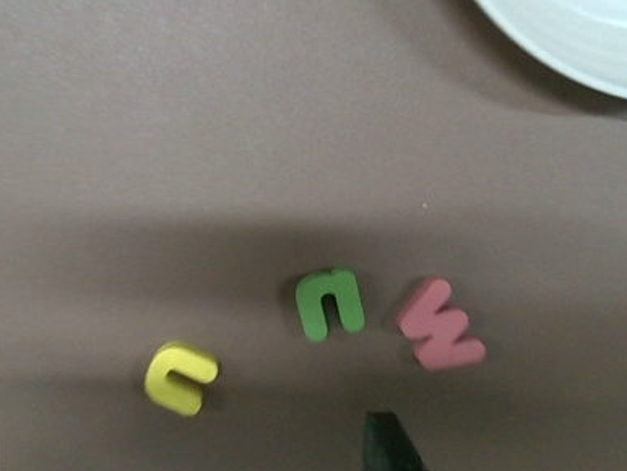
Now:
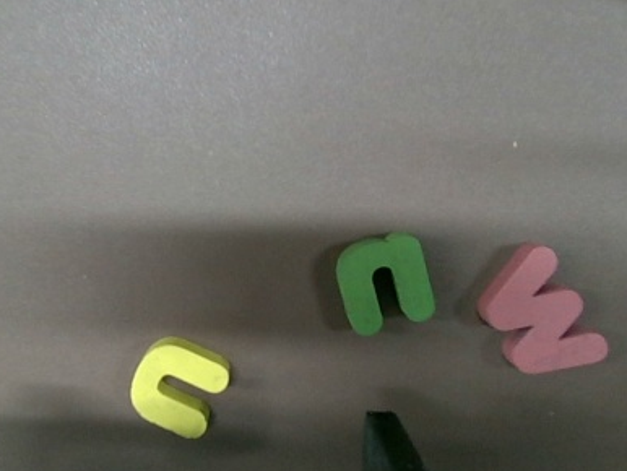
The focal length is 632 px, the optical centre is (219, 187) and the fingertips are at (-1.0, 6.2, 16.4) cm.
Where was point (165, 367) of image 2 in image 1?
[170, 363]
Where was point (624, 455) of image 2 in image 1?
[497, 425]
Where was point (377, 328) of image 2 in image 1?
[324, 336]
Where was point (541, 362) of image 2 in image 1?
[439, 361]
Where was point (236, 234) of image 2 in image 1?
[222, 265]
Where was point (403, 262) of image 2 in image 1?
[343, 290]
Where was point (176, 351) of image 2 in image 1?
[178, 352]
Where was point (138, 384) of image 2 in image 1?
[150, 376]
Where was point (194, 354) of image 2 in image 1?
[191, 355]
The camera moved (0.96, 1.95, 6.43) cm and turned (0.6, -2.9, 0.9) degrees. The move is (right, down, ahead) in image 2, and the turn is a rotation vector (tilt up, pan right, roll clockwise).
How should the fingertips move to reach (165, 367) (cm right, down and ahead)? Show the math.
Same point in image 1: (170, 363)
Lens distortion: small
Without the rotation = (170, 363) rotated by (-0.6, 2.9, -0.9) degrees = (205, 370)
Parallax in x = 205 - 165 = 40 px
Pixels from centre = 205 - 219 = -14 px
Depth = (focal length * move right - pixels from centre * move ahead) / parallax = (632 * 0.96 - (-14) * 6.43) / 40 = (606.72 - (-90.02)) / 40 = 696.74 / 40 = 17.4 cm
Right of the camera = (x - centre x) * depth / focal length = (165 - 219) * 17.4 / 632 = -1.5 cm
Down from the camera = (y - centre y) * depth / focal length = (367 - 187) * 17.4 / 632 = 5.0 cm
Offset = (right, down, depth) - fingertips = (-1.5, 5.0, 17.4) - (-1.0, 6.2, 16.4) = (-0.5, -1.2, 1.0) cm
Is that point where the fingertips would close? maybe
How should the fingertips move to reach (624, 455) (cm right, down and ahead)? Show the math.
Same point in image 1: (497, 425)
Lens distortion: small
Without the rotation = (497, 425) rotated by (-0.6, 2.9, -0.9) degrees = (541, 434)
Parallax in x = 541 - 624 = -83 px
Pixels from centre = 541 - 219 = 322 px
Depth = (focal length * move right - pixels from centre * move ahead) / parallax = (632 * 0.96 - 322 * 6.43) / (-83) = (606.72 - 2070.46) / (-83) = -1463.74 / (-83) = 17.6 cm
Right of the camera ~ 11.4 cm
Down from the camera ~ 7.6 cm
Offset = (right, down, depth) - fingertips = (11.4, 7.6, 17.6) - (-1.0, 6.2, 16.4) = (12.4, 1.4, 1.2) cm
Is that point where the fingertips would close? no
